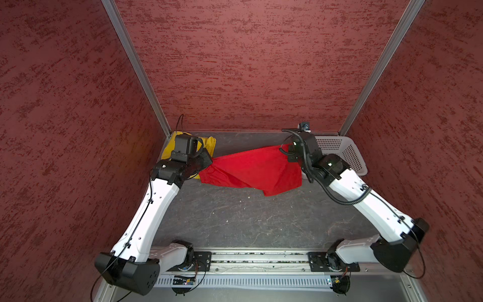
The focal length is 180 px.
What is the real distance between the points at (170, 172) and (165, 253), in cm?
26.0
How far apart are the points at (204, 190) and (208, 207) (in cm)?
10.1
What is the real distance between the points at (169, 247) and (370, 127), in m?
1.114
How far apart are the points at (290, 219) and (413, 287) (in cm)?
51.7
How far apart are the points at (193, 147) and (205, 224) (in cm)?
46.8
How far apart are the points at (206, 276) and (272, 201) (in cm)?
42.8
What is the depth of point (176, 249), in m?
0.612
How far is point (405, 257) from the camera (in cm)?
40.5
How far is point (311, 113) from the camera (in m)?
1.153
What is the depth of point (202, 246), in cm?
79.2
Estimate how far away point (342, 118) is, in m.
1.194
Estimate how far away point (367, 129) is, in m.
1.040
